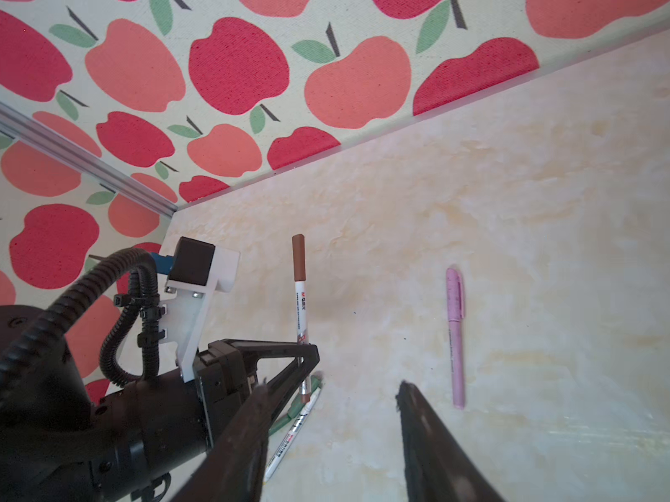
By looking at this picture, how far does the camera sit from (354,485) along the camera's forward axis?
31.5cm

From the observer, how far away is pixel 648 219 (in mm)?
269

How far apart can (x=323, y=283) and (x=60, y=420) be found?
1.065 ft

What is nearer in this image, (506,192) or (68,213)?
(506,192)

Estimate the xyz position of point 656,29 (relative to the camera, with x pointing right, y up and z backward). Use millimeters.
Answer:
(397, 257, -338)

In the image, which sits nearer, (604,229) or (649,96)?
(604,229)

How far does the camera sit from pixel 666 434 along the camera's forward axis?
22.0cm

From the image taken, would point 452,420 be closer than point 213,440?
No

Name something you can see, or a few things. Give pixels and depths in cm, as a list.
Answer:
- lilac pen [456, 339]: 30.7 cm

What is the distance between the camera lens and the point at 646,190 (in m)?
0.277

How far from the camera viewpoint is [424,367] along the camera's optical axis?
0.322 m

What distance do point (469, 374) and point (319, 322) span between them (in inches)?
7.93

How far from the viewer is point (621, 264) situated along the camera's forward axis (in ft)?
0.876

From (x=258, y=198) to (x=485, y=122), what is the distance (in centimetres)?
44.8

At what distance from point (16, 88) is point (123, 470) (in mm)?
755

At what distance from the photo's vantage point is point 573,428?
0.807 feet

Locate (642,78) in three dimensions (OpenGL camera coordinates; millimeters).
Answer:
(351, 185, -314)

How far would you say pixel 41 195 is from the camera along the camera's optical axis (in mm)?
624
